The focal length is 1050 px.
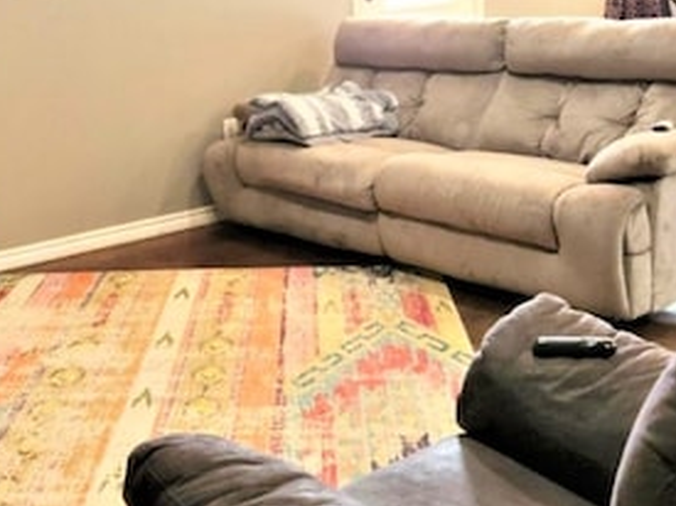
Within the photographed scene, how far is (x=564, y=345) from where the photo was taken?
1.69m

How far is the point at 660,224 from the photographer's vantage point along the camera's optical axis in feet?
11.0

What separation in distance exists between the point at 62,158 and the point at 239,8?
1.13 m

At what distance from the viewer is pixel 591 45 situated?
3.98 metres

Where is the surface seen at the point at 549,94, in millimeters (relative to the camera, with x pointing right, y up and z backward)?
(811, 618, -4123)

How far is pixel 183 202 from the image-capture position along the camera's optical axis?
4.88 m

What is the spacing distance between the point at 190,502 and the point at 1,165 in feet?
10.9

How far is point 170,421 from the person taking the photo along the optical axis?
2825 mm

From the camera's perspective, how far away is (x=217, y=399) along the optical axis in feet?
9.71

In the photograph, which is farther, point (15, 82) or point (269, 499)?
point (15, 82)

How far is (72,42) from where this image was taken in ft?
14.2

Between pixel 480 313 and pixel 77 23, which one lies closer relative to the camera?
pixel 480 313

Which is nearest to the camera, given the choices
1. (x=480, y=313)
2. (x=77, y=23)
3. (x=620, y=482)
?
(x=620, y=482)

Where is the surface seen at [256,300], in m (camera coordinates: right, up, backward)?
(-0.30, -0.17, -3.79)

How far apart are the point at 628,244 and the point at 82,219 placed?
2.37 metres

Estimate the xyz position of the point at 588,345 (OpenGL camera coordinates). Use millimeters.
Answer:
(384, -140, -1683)

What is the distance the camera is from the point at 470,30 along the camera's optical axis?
14.5 ft

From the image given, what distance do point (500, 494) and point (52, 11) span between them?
10.9 feet

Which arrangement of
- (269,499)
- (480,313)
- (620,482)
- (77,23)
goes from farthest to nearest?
(77,23) → (480,313) → (269,499) → (620,482)

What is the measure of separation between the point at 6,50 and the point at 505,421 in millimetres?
3133

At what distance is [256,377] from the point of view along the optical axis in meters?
3.11

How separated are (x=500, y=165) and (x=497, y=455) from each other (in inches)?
85.1
